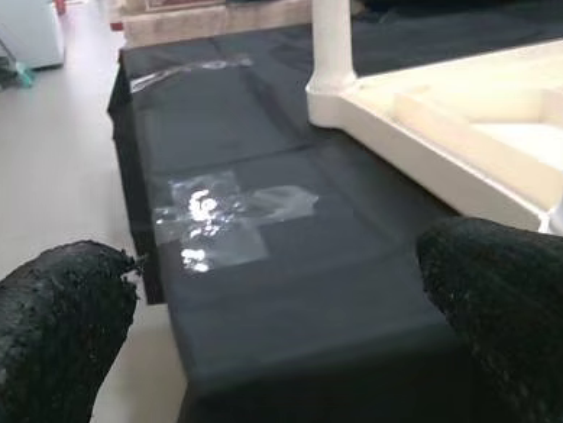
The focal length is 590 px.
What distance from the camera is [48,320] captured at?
0.239ft

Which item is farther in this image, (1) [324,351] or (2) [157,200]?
(2) [157,200]

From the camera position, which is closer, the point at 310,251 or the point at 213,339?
the point at 213,339

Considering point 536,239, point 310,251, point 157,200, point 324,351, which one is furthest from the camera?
point 157,200

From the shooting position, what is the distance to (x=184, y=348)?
0.317 m

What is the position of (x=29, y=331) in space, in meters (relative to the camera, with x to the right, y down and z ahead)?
(-0.030, 0.014, 0.069)

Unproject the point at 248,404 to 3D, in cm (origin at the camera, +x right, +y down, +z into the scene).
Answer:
(-1.6, 9.3, 28.6)

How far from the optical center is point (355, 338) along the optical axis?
0.313 meters

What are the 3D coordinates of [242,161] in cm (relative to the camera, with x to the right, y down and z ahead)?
(-3.6, -4.6, 53.9)

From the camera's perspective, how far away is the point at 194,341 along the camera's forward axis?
0.319m

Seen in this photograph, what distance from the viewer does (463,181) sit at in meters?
0.407

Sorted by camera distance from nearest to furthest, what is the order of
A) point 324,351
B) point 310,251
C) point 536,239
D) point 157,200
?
1. point 536,239
2. point 324,351
3. point 310,251
4. point 157,200

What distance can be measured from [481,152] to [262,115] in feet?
0.859

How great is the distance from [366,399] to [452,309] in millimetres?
223

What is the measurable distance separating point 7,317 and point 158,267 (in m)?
0.328

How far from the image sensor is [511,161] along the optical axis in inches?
16.24

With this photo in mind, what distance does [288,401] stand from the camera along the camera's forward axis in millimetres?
291

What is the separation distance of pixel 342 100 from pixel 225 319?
12.00 inches

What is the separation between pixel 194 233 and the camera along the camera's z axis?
42.6 centimetres

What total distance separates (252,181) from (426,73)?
25.0 centimetres

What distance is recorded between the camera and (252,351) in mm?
308

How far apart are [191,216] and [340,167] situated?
13.9cm

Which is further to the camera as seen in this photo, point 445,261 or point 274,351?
point 274,351
